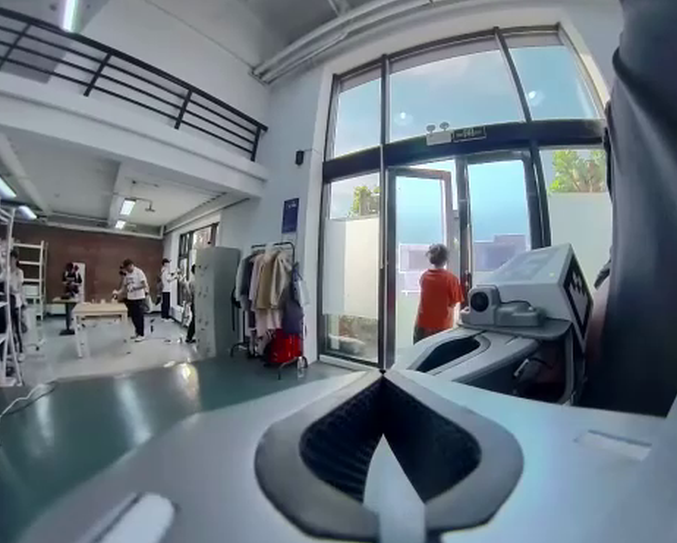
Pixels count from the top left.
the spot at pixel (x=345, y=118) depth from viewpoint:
2.7 m
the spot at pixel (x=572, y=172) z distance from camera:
1.2 m
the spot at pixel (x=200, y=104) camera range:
2.4 m
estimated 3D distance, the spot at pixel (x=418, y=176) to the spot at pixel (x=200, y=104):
3.0 m
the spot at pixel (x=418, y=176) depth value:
2.1 m
